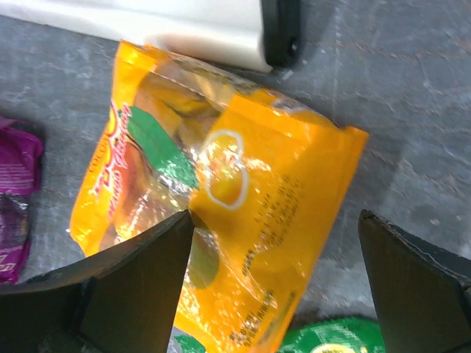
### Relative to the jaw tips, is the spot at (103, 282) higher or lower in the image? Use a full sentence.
In the image, the spot at (103, 282) appears lower than the jaw tips.

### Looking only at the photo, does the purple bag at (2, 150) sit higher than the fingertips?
Yes.

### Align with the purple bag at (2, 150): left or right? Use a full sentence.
To center on the purple bag at (2, 150), the arm must translate left.

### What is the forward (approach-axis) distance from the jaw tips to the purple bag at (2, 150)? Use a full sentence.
Looking down the gripper's axis, the fingertips are behind the purple bag at (2, 150) by 4.2 inches.

